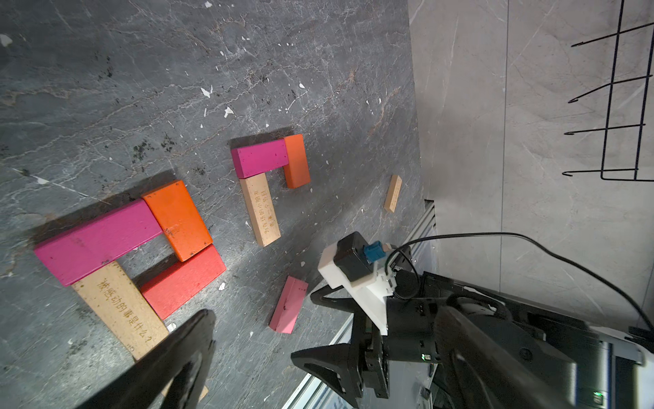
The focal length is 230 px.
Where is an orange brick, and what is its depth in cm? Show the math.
Location: (169, 200)
Edges: (161, 186), (198, 251)
Apparent span = sqrt((198 - 161)**2 + (251 - 186)**2) = 75 px
Real span ~ 5.9 cm
Distance = focal length * real span / apparent span = 230 * 5.9 / 75 = 18.1 cm
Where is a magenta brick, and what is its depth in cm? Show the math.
Location: (260, 158)
Edges: (234, 164), (286, 153)
Apparent span = sqrt((286 - 234)**2 + (164 - 153)**2) = 53 px
Real span ~ 6.0 cm
Distance = focal length * real span / apparent span = 230 * 6.0 / 53 = 26.0 cm
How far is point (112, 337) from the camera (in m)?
0.173
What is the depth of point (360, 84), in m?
0.393
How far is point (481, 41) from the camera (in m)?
0.504
